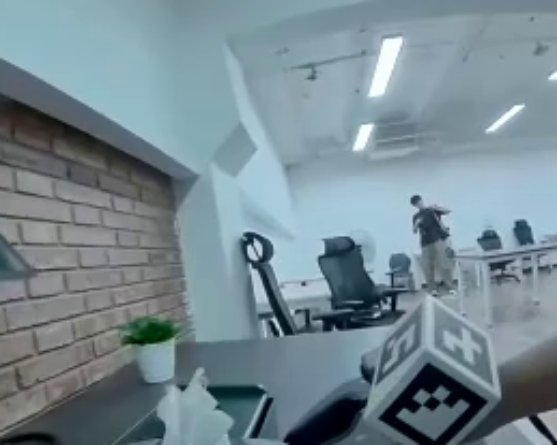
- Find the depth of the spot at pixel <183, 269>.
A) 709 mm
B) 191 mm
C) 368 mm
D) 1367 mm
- D
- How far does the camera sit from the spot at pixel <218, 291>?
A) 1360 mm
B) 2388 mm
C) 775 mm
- A
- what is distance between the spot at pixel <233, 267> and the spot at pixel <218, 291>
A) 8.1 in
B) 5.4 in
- B
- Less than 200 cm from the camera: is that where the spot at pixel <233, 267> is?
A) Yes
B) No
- A
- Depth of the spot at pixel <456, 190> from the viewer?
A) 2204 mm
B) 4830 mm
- B
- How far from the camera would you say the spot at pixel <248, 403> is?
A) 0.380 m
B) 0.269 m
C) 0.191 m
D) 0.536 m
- A
